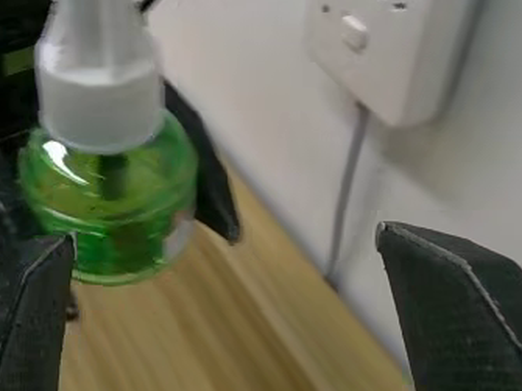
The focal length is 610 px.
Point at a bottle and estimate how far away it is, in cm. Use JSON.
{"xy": [106, 162], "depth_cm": 13.0}
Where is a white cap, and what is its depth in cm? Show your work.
Pixel: (95, 53)
Opposite edges: (38, 46), (156, 46)
Apparent size = 156 − 38 = 118 px
True size ≈ 2.3 cm
Depth = focal length × true size ÷ apparent size = 610 × 2.3 ÷ 118 = 11.9 cm
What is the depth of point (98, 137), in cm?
12.4
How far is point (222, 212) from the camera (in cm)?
16.4
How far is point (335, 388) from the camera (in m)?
0.362
